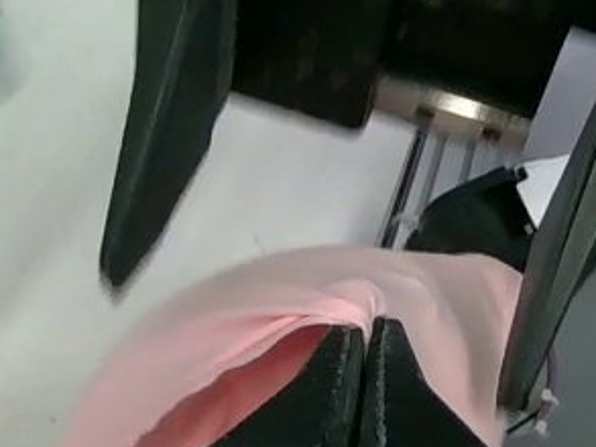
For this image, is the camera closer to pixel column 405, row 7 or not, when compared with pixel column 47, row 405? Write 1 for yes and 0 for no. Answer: 1
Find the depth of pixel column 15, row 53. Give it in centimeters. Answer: Pixel column 15, row 53 sits about 61.6 cm away.
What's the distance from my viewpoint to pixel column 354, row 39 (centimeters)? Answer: Maybe 20.7 cm.
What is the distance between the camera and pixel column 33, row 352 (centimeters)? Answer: 47.3 cm or so.
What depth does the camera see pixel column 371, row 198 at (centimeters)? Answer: The camera is 65.6 cm from pixel column 371, row 198.
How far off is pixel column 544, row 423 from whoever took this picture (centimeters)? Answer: I'd estimate 56.5 cm.
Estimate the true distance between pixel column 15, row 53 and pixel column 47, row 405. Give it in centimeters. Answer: Roughly 28.3 cm.
